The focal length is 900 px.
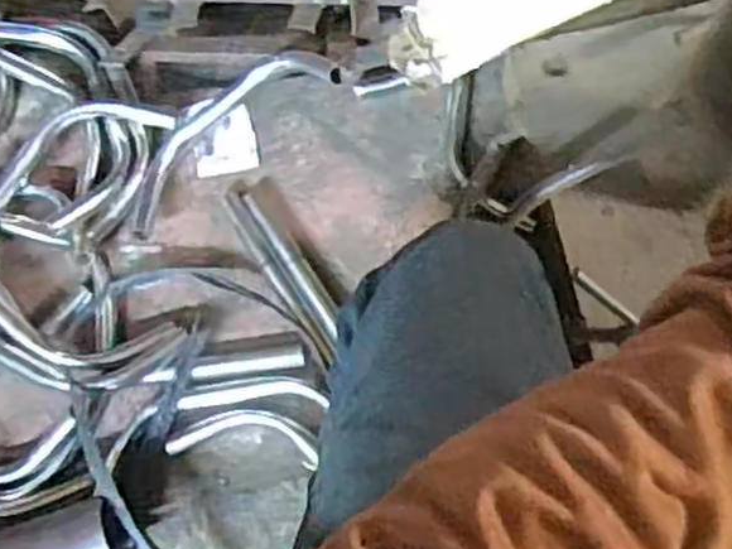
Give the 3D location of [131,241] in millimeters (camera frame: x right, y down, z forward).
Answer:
(-201, -32, 811)

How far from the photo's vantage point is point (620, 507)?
27.9 centimetres

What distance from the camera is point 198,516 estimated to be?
0.761 meters

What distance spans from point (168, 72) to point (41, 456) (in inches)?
14.03

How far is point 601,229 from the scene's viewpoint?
0.725 m

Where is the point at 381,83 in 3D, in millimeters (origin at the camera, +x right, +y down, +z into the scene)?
(18, -181, 834)

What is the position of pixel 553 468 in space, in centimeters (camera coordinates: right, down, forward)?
(6.1, 6.1, 28.7)

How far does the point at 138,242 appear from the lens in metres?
0.813

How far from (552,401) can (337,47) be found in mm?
538

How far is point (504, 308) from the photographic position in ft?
1.932

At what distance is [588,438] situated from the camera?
0.289 metres

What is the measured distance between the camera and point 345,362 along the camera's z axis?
64.2 cm

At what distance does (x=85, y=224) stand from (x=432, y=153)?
31.2cm

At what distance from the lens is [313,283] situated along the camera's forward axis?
79.5 cm

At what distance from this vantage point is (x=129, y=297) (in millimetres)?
812

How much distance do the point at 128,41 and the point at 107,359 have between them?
29.1 cm
